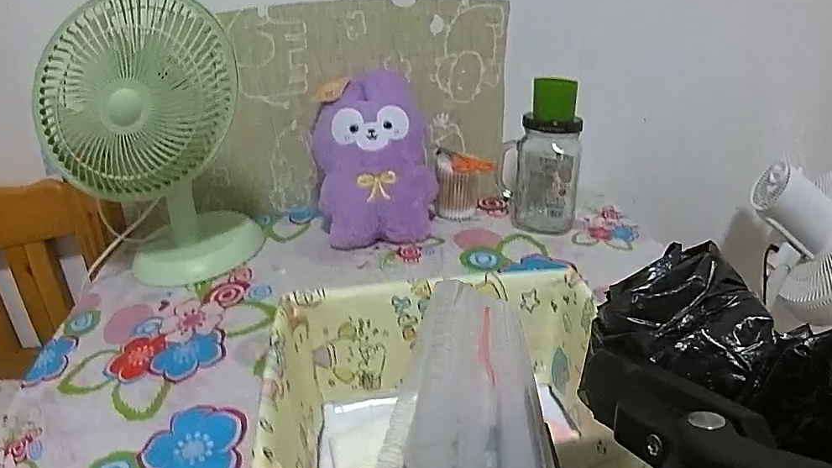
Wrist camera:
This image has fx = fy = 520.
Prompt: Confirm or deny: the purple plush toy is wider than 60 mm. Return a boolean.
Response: true

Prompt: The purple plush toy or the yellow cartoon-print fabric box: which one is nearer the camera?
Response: yellow cartoon-print fabric box

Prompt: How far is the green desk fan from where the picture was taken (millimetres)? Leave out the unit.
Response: 352

